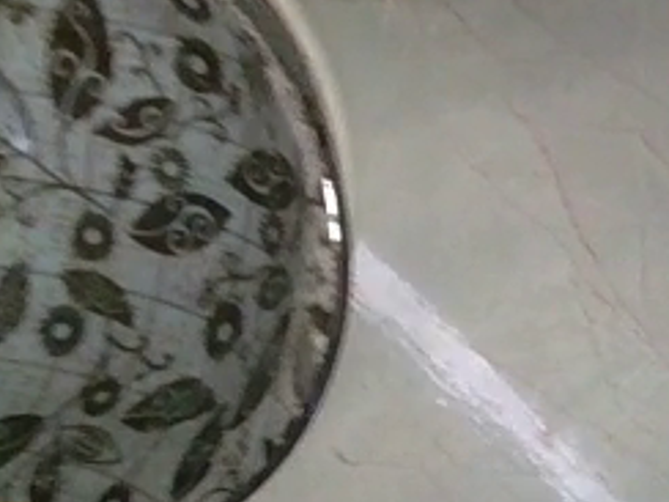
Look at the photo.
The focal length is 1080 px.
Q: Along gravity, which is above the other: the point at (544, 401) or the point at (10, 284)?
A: the point at (10, 284)
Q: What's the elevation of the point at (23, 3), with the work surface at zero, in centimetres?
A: ~3.7cm
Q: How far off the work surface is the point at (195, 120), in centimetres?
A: ~3.7cm
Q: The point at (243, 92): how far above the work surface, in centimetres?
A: ~4.4cm
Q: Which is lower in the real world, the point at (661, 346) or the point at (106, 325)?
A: the point at (661, 346)
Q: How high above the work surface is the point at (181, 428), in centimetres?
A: ~6.5cm
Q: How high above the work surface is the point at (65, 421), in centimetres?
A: ~5.9cm
